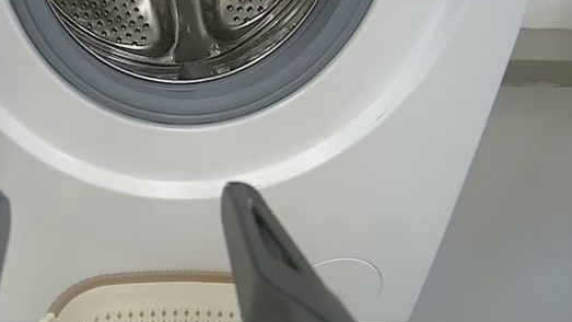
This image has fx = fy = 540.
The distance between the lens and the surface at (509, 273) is 33.3 in.
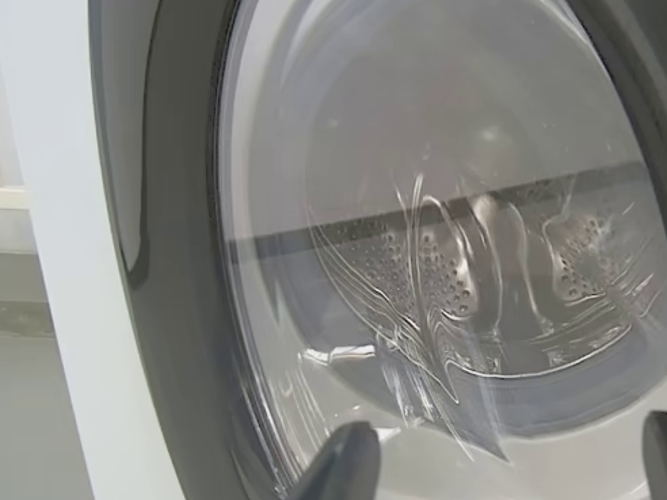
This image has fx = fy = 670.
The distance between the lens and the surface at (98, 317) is 18.0 in.
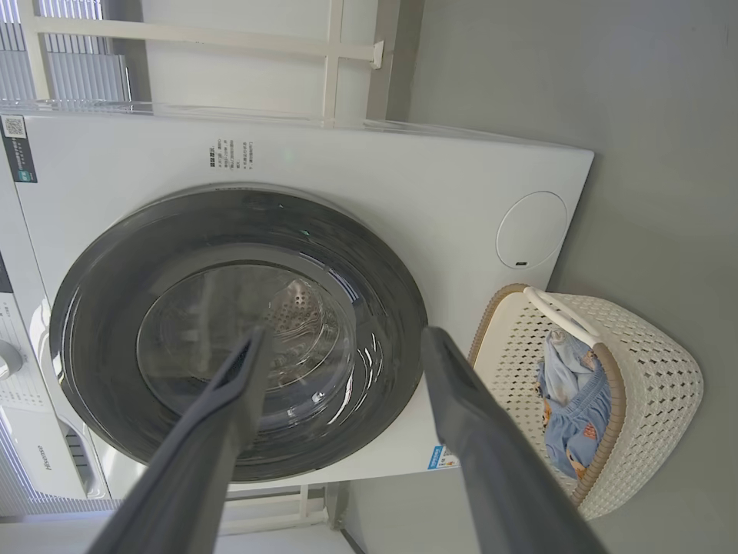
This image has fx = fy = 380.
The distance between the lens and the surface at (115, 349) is 16.8 in.
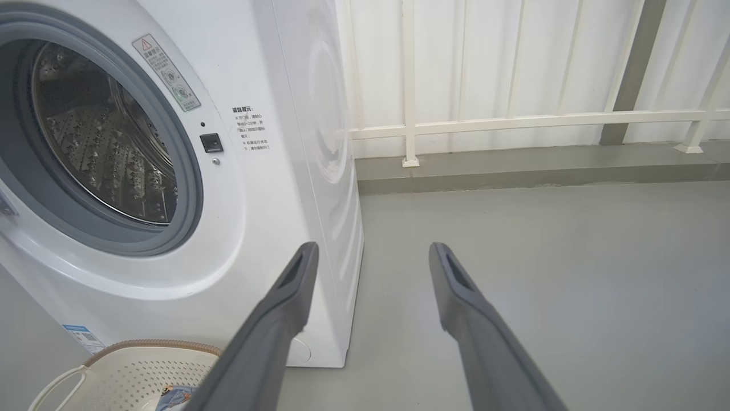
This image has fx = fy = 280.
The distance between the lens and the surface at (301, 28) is 13.2 in.
